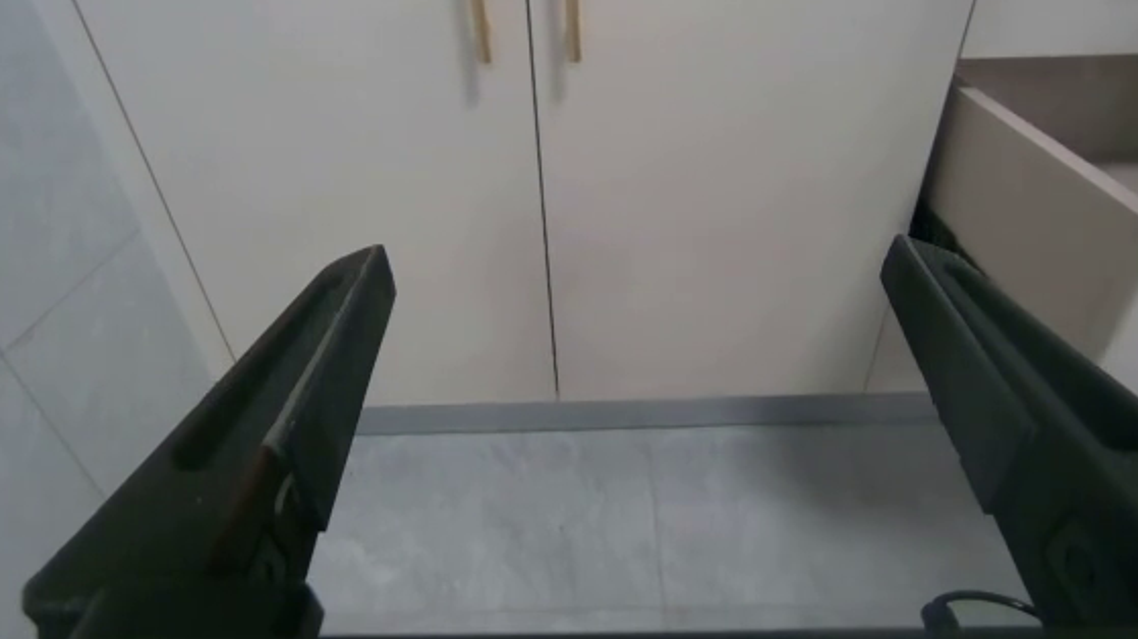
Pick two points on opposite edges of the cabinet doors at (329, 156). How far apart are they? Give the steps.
True size ≈ 40.1 cm
Opposite edges: (152, 170), (533, 141)
Size in pixels = sqrt((533 - 152)^2 + (170 - 141)^2) = 382 px
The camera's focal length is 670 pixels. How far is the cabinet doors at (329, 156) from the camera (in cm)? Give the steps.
Distance from the camera = focal length * true size / size in pixels = 670 * 40.1 / 382 = 70.3 cm
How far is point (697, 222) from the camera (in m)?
0.74
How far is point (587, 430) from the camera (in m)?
1.00
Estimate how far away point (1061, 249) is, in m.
0.54
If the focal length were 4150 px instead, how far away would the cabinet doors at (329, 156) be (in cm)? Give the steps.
Distance from the camera = focal length * true size / size in pixels = 4150 * 40.1 / 382 = 435.6 cm
